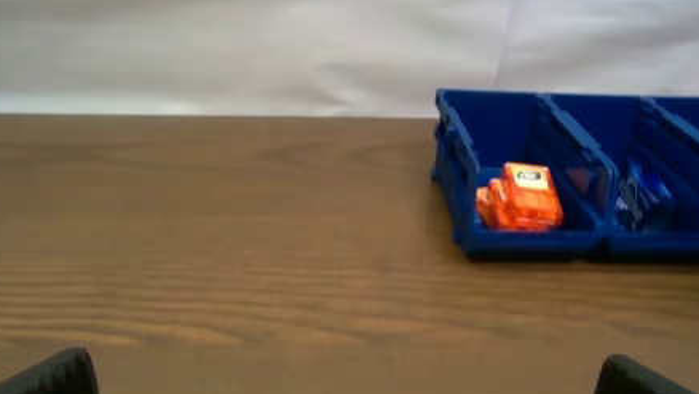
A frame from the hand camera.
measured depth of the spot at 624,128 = 505 millimetres
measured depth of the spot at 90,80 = 582 millimetres
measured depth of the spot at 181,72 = 581 millimetres
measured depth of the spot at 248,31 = 560 millimetres
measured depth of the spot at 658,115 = 460 millimetres
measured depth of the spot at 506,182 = 411 millimetres
